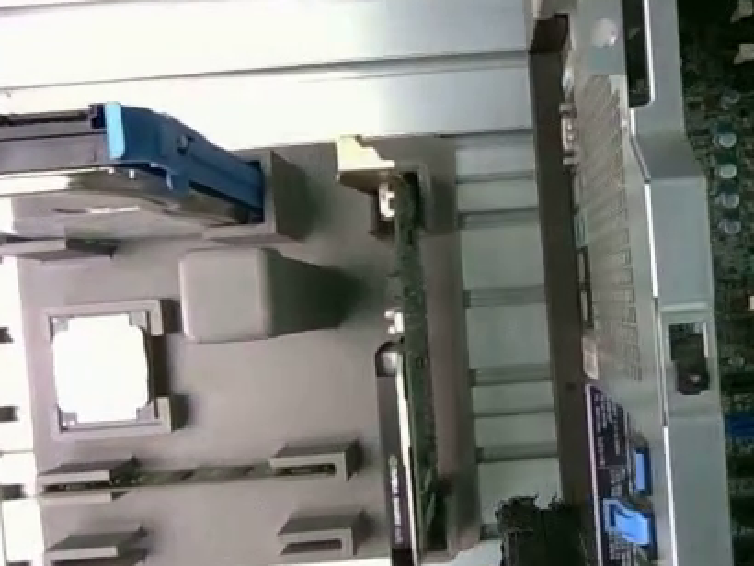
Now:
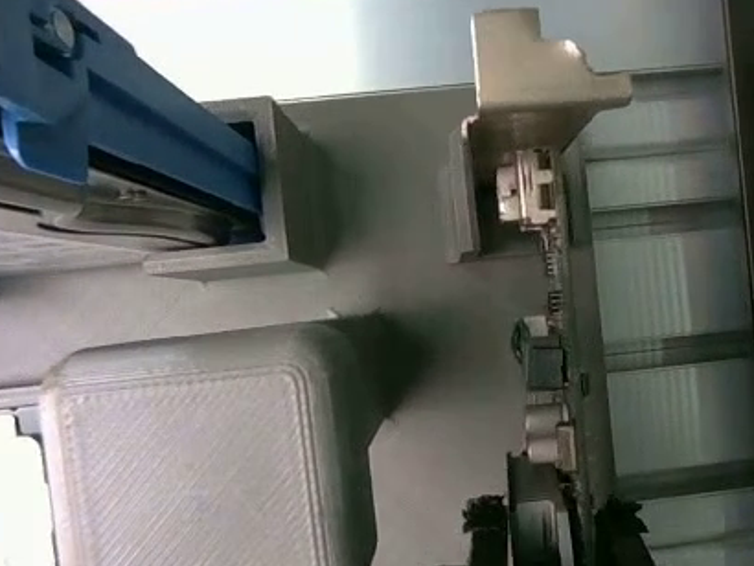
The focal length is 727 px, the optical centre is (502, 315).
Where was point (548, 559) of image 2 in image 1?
[386, 373]
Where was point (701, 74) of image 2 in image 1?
[524, 132]
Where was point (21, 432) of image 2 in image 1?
[132, 324]
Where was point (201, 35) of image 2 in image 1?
[235, 106]
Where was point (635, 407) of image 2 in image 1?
[480, 327]
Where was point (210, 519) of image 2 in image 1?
[228, 298]
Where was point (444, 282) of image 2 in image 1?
[368, 250]
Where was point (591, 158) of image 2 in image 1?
[458, 181]
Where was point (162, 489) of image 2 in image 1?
[214, 288]
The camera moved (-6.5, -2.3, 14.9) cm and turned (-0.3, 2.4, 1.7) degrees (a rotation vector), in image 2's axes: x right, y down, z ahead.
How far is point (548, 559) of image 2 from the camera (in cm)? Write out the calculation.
Same point in image 1: (386, 373)
Lens distortion: small
Corrected for the turn = (386, 373) rotated by (0.3, -2.4, -1.7) degrees = (356, 373)
Shift in x = 356 - 548 = -192 px
Pixels from centre = 356 - 502 = -146 px
Depth = (focal length · move right - pixels from centre · move ahead) / shift = (727 · (-6.5) - (-146) · 14.9) / (-192) = (-4725.5 - (-2175.4)) / (-192) = -2550.1 / (-192) = 13.3 cm
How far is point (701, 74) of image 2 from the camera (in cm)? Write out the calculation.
Same point in image 1: (524, 132)
Lens distortion: small
Corrected for the turn = (524, 132) rotated by (0.3, -2.4, -1.7) degrees = (488, 128)
Shift in x = 488 - 701 = -213 px
Pixels from centre = 488 - 502 = -14 px
Depth = (focal length · move right - pixels from centre · move ahead) / shift = (727 · (-6.5) - (-14) · 14.9) / (-213) = (-4725.5 - (-208.6)) / (-213) = -4516.9 / (-213) = 21.2 cm
